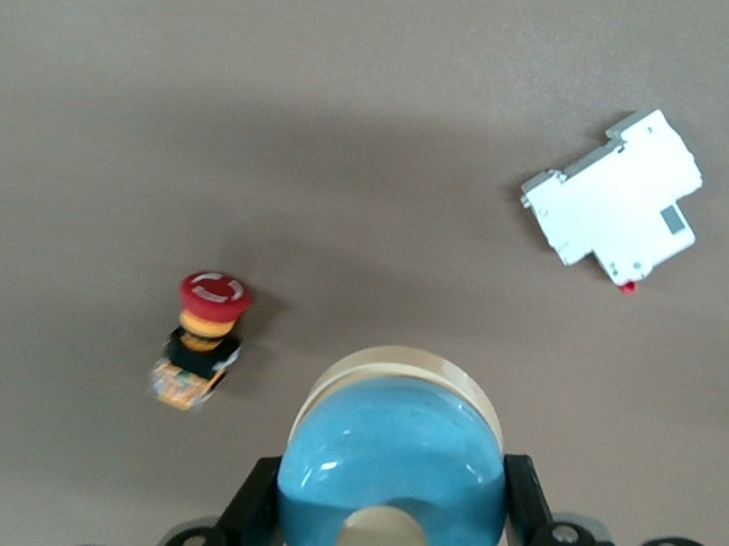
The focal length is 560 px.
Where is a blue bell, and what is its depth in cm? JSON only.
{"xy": [394, 499], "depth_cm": 12.5}
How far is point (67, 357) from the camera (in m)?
0.357
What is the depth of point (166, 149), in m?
0.315
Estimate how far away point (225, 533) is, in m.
0.117
